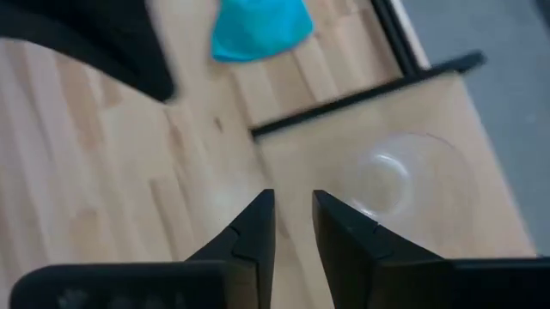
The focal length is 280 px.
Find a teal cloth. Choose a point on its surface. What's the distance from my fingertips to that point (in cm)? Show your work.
Where the fingertips would meet: pixel (301, 201), depth ≈ 10.9 cm
Teal cloth: pixel (262, 27), depth ≈ 40.4 cm
Ahead = object depth - fingertip depth = 40.4 - 10.9 = 29.5 cm
Right of the fingertips ≈ -2.7 cm
Down from the fingertips ≈ -20.2 cm
Distance = √(ahead² + right² + down²) = √(29.5² + (-2.7)² + (-20.2)²) = 35.9 cm
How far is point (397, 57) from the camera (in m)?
0.408
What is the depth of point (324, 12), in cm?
42.4
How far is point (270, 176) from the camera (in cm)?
25.9
